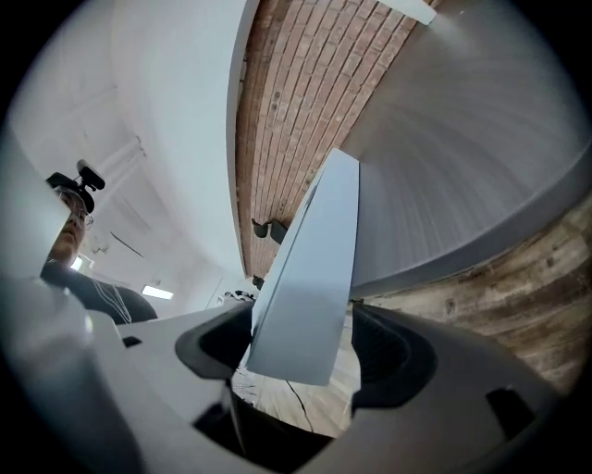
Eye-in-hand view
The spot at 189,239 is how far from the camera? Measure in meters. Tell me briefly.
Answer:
Maybe 3.2m.
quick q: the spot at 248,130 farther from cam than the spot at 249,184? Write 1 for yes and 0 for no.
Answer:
0
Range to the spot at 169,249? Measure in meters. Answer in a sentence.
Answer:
I'd say 2.7m.
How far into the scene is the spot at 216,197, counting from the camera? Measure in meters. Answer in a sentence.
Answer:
The camera is 1.3m from the spot at 216,197.
